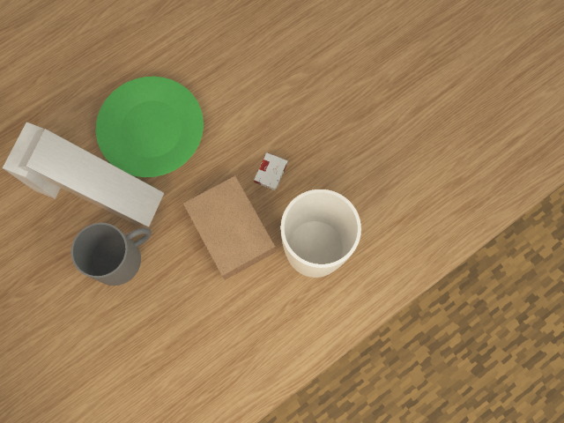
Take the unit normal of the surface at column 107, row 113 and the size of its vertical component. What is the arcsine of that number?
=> Roughly 70°.
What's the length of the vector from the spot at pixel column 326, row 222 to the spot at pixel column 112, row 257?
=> Roughly 37.5 cm.
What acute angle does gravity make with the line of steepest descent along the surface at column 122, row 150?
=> Roughly 68°.
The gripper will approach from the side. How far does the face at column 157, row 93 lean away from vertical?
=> Roughly 68°.
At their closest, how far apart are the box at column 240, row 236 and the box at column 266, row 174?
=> Roughly 2.8 cm.
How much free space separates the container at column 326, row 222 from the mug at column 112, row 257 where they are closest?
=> Roughly 22.0 cm.
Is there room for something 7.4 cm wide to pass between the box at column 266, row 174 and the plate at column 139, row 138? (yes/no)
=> Yes.
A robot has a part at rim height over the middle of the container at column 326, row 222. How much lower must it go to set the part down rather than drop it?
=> Roughly 16.0 cm.
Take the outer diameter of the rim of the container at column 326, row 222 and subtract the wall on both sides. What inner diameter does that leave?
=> Roughly 10.9 cm.
